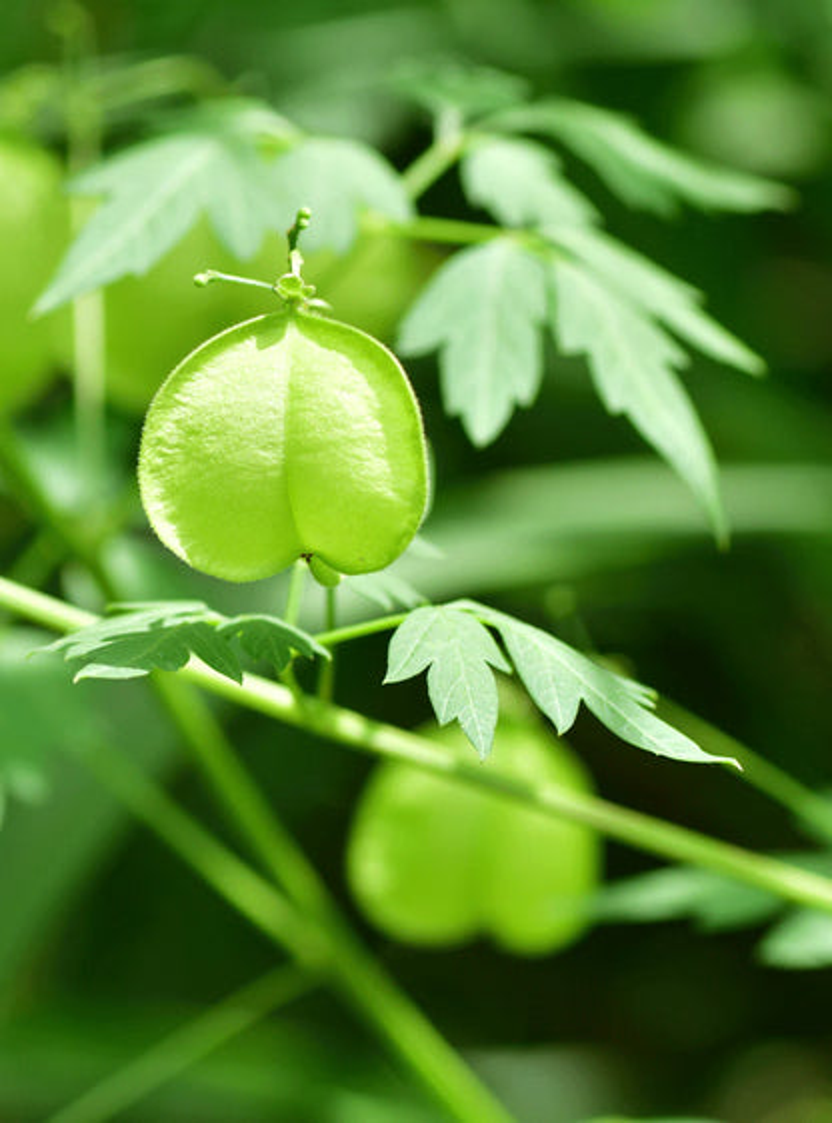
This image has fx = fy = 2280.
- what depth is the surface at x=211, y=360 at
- The surface at x=211, y=360 sits about 18.2 cm away.
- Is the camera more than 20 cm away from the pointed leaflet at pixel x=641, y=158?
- Yep.
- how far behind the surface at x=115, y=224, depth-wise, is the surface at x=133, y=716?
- That's about 15.9 cm.
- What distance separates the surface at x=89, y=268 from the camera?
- That's 21.7 cm.
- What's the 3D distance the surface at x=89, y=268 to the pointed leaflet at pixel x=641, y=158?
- ~7.5 cm
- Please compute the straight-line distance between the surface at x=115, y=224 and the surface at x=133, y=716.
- Just about 17.1 cm.
